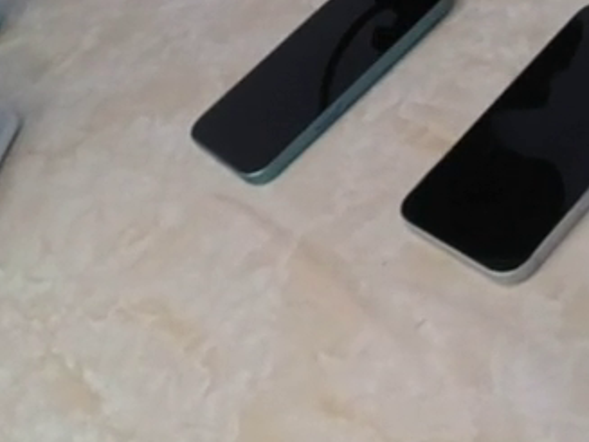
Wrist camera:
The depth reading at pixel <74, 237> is 48.8 cm.
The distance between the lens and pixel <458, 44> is 45.4 cm.
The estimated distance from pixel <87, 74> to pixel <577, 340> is 38.0 cm.
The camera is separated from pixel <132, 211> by 48.0 cm.
